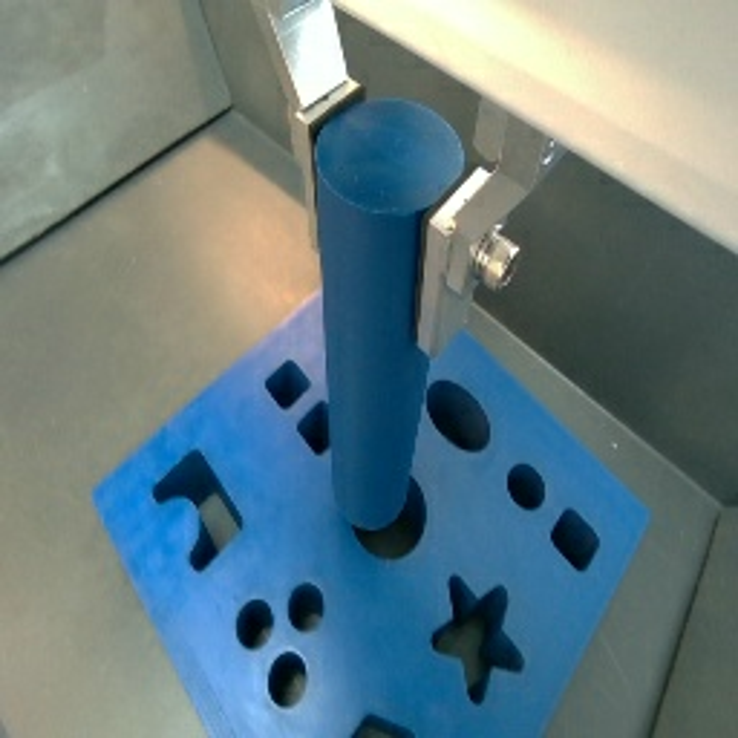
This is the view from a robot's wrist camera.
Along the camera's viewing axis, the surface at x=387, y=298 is 5 inches out.
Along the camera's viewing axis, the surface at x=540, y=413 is 11 inches out.
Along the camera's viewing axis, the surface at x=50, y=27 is 16 inches out.
